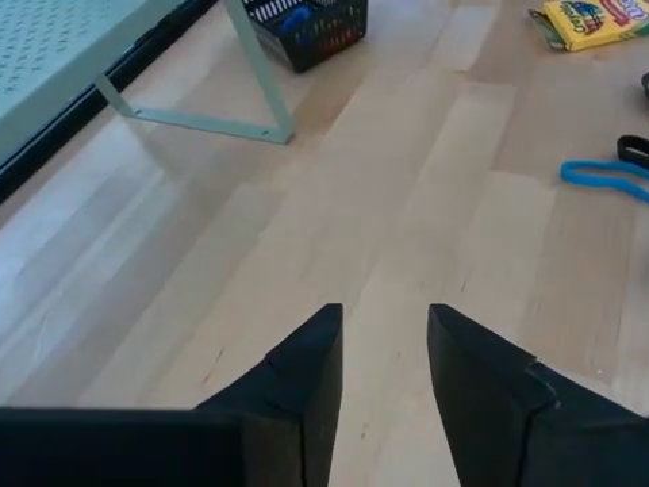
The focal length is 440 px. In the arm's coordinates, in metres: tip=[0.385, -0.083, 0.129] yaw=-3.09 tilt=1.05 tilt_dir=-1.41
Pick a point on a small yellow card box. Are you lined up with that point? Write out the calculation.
Small yellow card box: at (587, 25)
Spot straight below the gripper: (413, 460)
Error right in the picture ≈ 0.181 m
Error up in the picture ≈ 0.327 m
Picture right, in the arm's axes = (cos(yaw), sin(yaw)) = (cos(-3.09), sin(-3.09)) = (-0.999, -0.052)
Picture up, in the arm's axes = (-sin(yaw), cos(yaw)) = (0.052, -0.999)
Move = error right × picture right + error up × picture up = 0.181 × (-0.999, -0.052) + 0.327 × (0.052, -0.999) = (-0.164, -0.336) m
New position = tip + move = (0.385, -0.083) + (-0.164, -0.336) = (0.221, -0.419) m
Distance to move = √((-0.164)² + (-0.336)²) = 0.374 m
Lined up (within 0.02 m)? 0.374 ≥ 0.02, so no
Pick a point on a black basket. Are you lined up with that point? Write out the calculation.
Black basket: at (322, 34)
Spot straight below the gripper: (413, 460)
Error right in the picture ≈ -0.050 m
Error up in the picture ≈ 0.375 m
Picture right, in the arm's axes = (cos(yaw), sin(yaw)) = (cos(-3.09), sin(-3.09)) = (-0.999, -0.052)
Picture up, in the arm's axes = (-sin(yaw), cos(yaw)) = (0.052, -0.999)
Move = error right × picture right + error up × picture up = -0.050 × (-0.999, -0.052) + 0.375 × (0.052, -0.999) = (0.069, -0.372) m
New position = tip + move = (0.385, -0.083) + (0.069, -0.372) = (0.454, -0.455) m
Distance to move = √(0.069² + (-0.372)²) = 0.378 m
Lined up (within 0.02 m)? 0.378 ≥ 0.02, so no
